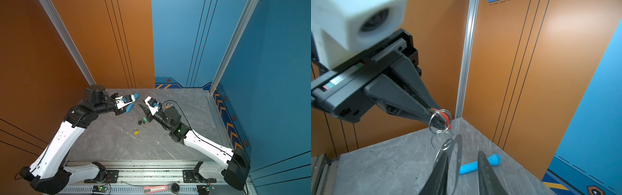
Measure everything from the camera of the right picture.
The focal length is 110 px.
Give the straight-line distance between the red tag located at [447, 120] and the tool tip. [cm] A rough figure will do. Answer in JSON. Answer: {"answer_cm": 4}
